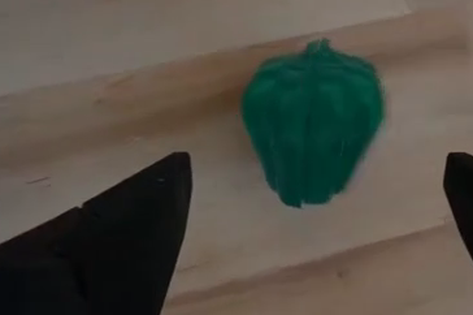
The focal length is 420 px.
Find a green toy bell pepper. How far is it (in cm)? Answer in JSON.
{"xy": [312, 123], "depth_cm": 13.2}
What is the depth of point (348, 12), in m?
0.172
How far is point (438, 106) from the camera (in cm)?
18.1
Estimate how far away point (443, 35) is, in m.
0.178
